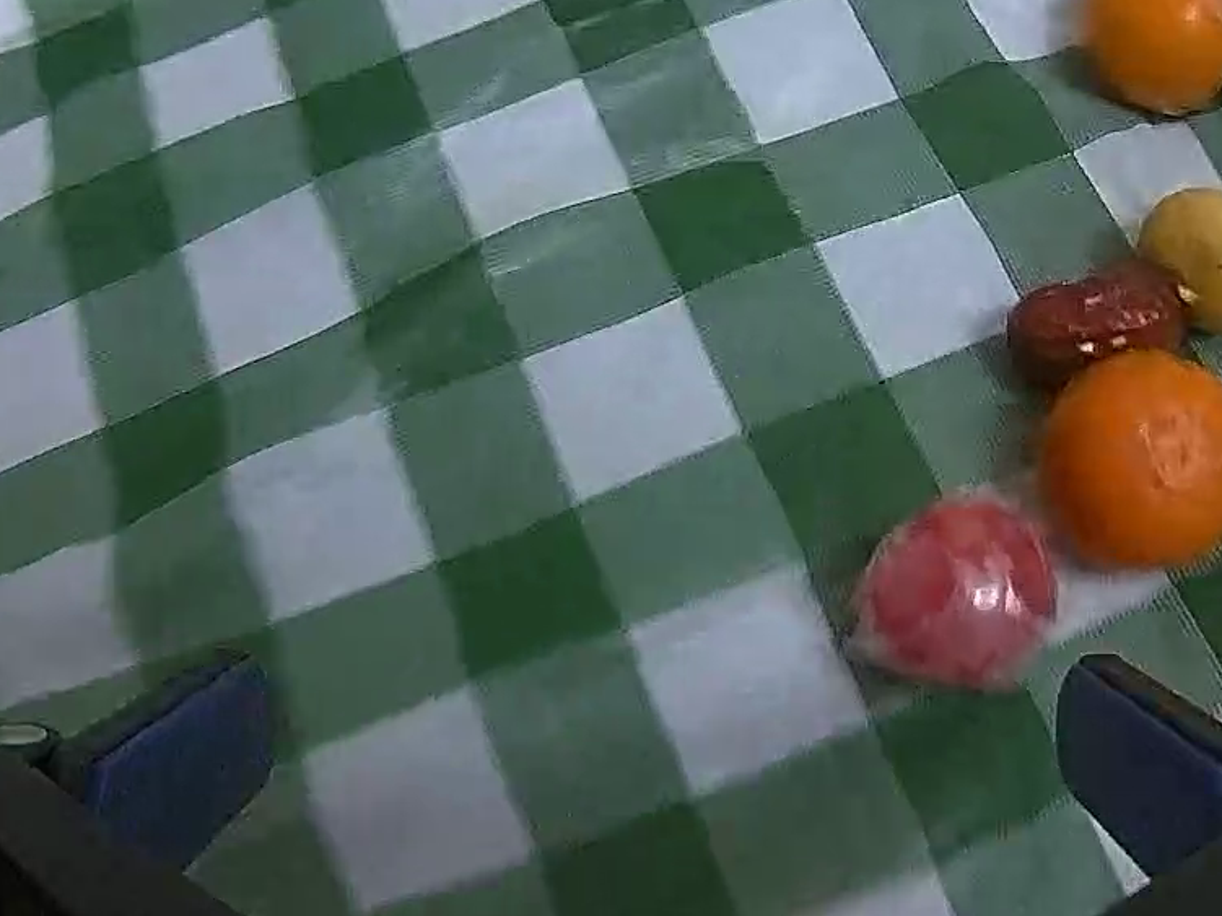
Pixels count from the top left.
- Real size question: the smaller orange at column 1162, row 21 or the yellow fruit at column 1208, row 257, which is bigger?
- The smaller orange
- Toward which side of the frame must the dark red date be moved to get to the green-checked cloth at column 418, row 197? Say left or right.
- Left
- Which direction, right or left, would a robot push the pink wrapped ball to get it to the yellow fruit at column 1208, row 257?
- Right
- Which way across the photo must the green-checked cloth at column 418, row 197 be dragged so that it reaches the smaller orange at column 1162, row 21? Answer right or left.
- Right
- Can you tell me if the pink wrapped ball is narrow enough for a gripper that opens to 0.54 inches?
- No
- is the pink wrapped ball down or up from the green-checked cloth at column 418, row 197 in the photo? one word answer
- Down
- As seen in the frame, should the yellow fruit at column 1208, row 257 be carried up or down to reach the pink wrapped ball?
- Down
